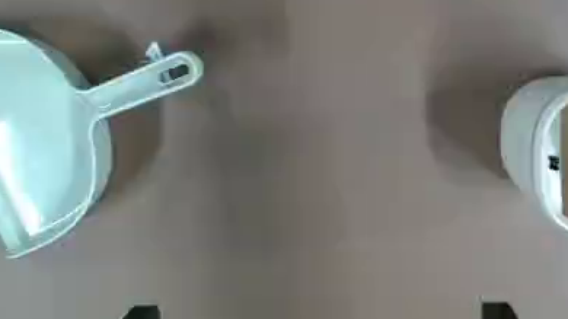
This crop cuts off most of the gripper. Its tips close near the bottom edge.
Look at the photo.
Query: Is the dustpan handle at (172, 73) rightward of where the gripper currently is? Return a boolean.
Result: False
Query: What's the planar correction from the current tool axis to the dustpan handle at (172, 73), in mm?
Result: It's 160 millimeters left and 48 millimeters up.
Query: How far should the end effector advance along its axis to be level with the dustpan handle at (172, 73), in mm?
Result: Something like 363 millimeters.
